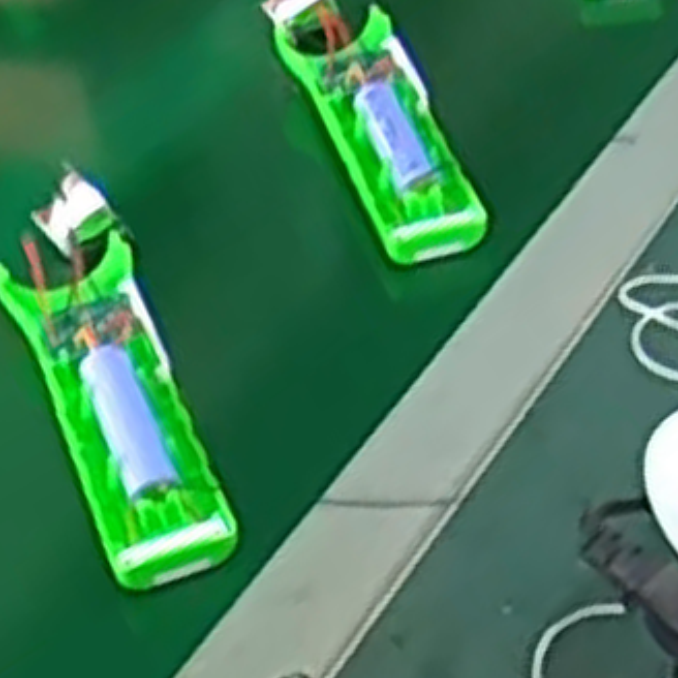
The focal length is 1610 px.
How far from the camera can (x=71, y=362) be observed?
585mm

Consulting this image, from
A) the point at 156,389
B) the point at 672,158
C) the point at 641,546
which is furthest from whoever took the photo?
the point at 672,158

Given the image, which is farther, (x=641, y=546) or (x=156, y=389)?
(x=156, y=389)

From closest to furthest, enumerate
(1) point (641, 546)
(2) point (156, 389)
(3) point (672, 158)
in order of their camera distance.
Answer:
(1) point (641, 546) → (2) point (156, 389) → (3) point (672, 158)

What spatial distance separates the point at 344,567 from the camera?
0.521 metres

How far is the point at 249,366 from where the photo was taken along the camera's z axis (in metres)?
1.258

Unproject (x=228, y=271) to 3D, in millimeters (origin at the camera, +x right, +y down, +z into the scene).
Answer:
(-85, -51, 1229)

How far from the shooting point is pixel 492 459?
21.78 inches

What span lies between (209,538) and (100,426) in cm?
6.2

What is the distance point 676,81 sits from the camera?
0.707 meters

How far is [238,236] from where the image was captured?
1.229m

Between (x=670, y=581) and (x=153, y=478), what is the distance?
0.602 feet

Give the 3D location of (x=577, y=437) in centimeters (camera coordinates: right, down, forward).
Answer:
(8.3, 3.4, 56.6)

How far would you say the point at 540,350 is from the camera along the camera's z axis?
1.897ft

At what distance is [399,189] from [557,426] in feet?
0.465

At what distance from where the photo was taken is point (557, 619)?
502 mm

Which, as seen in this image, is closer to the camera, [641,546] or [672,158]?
[641,546]

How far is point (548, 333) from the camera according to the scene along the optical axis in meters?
0.583

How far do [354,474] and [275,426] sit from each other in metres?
0.710

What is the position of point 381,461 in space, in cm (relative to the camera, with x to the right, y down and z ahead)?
(1.5, 4.2, 55.6)

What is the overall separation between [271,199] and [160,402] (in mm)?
658

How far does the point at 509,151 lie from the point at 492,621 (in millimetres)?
974
